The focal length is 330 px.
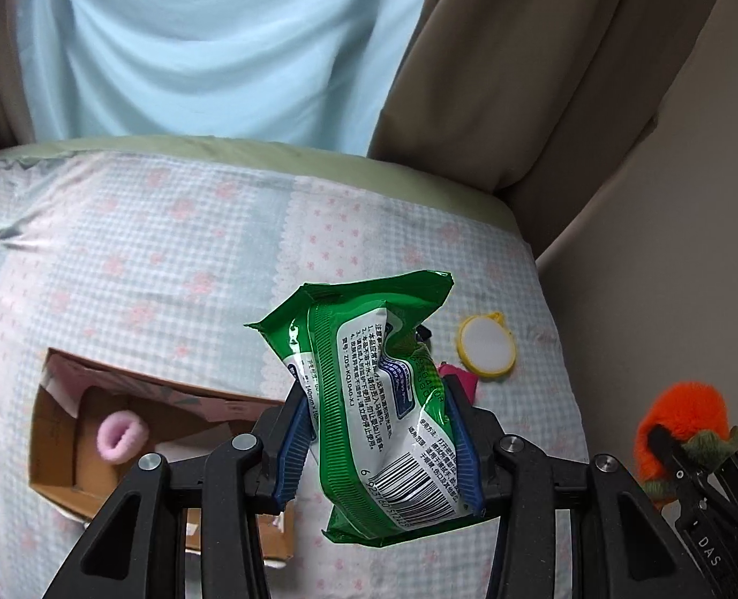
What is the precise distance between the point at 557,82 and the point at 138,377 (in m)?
0.836

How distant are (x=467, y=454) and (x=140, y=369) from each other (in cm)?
44.8

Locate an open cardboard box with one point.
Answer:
[58,484]

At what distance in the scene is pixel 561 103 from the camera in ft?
1.744

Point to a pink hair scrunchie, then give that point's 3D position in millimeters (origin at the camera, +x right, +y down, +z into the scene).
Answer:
(122, 439), at (-287, 161, 278)

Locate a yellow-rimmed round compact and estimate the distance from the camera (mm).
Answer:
(487, 348), 506 mm

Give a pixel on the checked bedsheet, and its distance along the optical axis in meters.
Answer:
(165, 270), 0.446 meters

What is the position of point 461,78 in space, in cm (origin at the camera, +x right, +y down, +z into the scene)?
(18.1, -44.2, 53.5)

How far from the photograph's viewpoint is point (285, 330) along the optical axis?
0.112m

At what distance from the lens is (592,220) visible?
0.687 meters

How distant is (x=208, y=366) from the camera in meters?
0.401

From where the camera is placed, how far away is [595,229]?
67.6cm

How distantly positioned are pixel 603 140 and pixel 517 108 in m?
0.240

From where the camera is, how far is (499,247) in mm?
663

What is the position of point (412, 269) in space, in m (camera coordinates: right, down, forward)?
(0.075, -0.052, 0.571)

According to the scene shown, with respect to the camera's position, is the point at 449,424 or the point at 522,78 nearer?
the point at 449,424

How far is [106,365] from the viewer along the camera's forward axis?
27.0cm

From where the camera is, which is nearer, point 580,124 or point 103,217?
point 103,217

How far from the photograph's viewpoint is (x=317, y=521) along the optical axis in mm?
335

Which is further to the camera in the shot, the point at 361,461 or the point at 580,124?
the point at 580,124

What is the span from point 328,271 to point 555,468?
47.7cm
